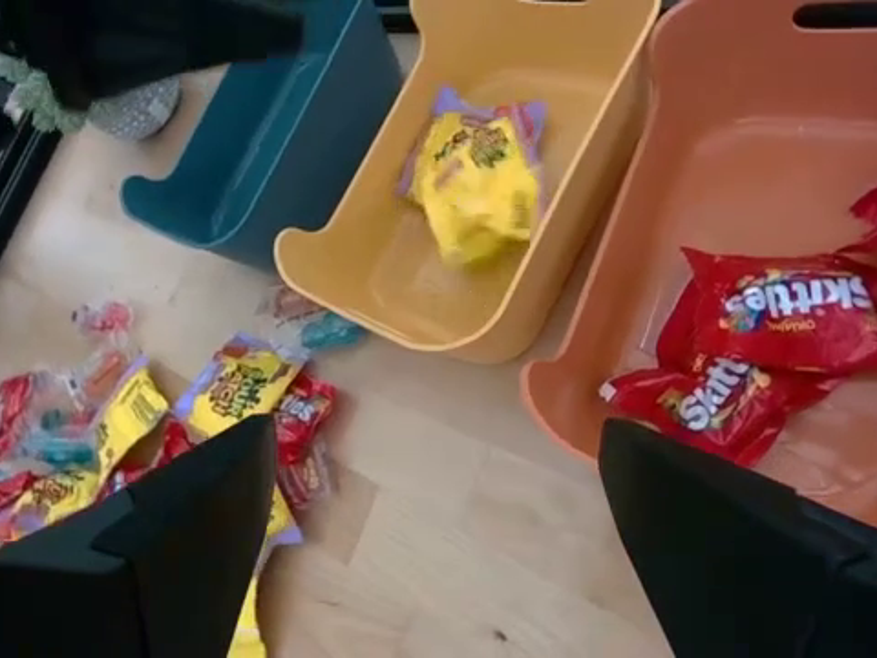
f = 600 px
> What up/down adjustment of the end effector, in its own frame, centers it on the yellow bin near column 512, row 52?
8.9 centimeters up.
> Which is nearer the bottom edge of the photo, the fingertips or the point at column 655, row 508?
The point at column 655, row 508.
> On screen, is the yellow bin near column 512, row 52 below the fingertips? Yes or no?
No.
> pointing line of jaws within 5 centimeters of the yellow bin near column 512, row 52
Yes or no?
No.
